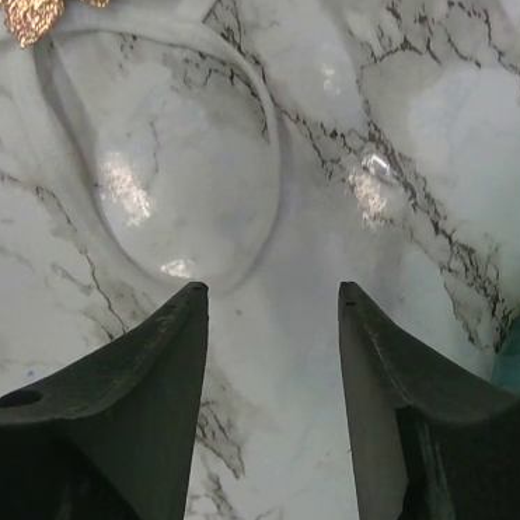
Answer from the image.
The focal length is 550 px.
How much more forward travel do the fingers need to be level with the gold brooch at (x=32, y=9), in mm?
Roughly 63 mm.
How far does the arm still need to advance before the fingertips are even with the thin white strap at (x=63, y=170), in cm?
Roughly 4.6 cm.
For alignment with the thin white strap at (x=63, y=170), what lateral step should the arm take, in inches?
2.7 in left.
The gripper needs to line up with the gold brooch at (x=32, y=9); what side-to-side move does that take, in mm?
66 mm left.
